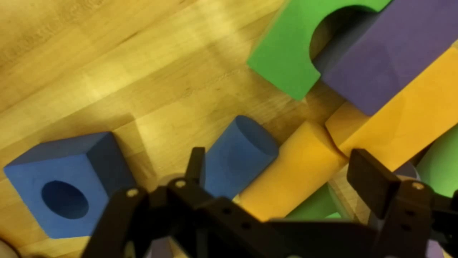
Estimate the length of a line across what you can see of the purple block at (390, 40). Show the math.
Real size ≈ 4.0 cm
Endpoints: (366, 13), (419, 73)
Apparent size = sqrt((419 - 366)^2 + (73 - 13)^2) = 80 px
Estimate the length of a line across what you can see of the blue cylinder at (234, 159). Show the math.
Real size ≈ 3.6 cm
Endpoints: (216, 141), (254, 178)
Apparent size = sqrt((254 - 216)^2 + (178 - 141)^2) = 53 px
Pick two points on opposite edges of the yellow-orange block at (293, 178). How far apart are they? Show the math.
Real size ≈ 3.2 cm
Endpoints: (275, 160), (310, 195)
Apparent size = sqrt((310 - 275)^2 + (195 - 160)^2) = 49 px
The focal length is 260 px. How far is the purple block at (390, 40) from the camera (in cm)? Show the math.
Distance from the camera = focal length * real size / apparent size = 260 * 4.0 / 80 = 13.0 cm
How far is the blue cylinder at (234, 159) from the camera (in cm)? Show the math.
Distance from the camera = focal length * real size / apparent size = 260 * 3.6 / 53 = 17.7 cm
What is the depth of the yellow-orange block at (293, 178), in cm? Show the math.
Distance from the camera = focal length * real size / apparent size = 260 * 3.2 / 49 = 17.0 cm
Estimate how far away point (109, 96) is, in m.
0.205
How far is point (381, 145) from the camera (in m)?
0.151
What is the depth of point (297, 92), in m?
0.147
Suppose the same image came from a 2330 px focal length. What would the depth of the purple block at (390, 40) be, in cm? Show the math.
Distance from the camera = focal length * real size / apparent size = 2330 * 4.0 / 80 = 116.5 cm
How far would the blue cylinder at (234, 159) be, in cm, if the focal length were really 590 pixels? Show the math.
Distance from the camera = focal length * real size / apparent size = 590 * 3.6 / 53 = 40.1 cm
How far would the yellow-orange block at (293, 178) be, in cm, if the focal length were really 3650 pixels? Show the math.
Distance from the camera = focal length * real size / apparent size = 3650 * 3.2 / 49 = 238.4 cm
